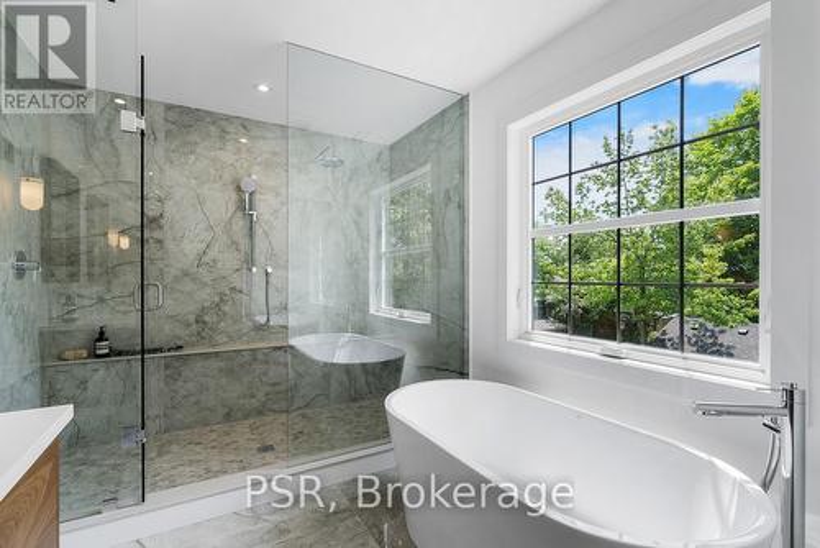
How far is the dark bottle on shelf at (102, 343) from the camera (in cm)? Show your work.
Opposite edges: (102, 325), (102, 357)
Real size ≈ 16.3 cm
Size in the image = 357 - 325 = 32 px
Focal length ≈ 400 px
Distance from the camera = focal length · real size / size in the image = 400 · 16.3 / 32 = 203.8 cm
